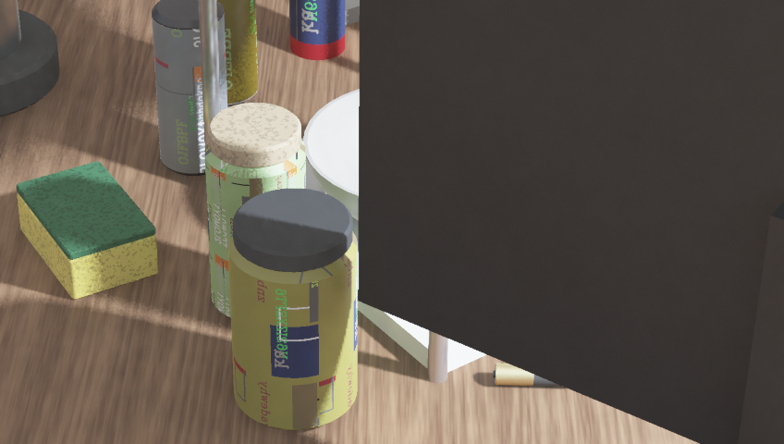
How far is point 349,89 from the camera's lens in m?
1.644

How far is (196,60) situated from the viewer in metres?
1.473

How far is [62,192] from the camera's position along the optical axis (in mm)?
1438

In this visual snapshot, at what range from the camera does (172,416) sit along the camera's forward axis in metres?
1.297

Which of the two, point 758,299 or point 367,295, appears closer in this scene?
point 758,299

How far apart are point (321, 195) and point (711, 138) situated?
0.311m

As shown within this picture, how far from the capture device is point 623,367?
1139 millimetres

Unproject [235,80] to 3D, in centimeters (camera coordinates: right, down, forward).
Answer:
(-12.5, -11.2, 160.3)

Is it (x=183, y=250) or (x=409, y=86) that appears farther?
(x=183, y=250)

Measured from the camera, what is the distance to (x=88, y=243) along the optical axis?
4.548ft

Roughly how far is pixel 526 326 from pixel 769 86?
242 mm

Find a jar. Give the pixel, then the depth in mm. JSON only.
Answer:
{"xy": [294, 308], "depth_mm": 1225}

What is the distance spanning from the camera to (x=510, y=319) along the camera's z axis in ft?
3.847

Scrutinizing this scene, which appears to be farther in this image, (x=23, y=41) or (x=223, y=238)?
(x=23, y=41)

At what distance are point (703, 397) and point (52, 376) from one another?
1.482ft

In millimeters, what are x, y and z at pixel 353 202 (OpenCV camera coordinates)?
(-27, -14, 1389)

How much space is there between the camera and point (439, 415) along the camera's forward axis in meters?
1.302

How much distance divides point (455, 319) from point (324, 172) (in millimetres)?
286
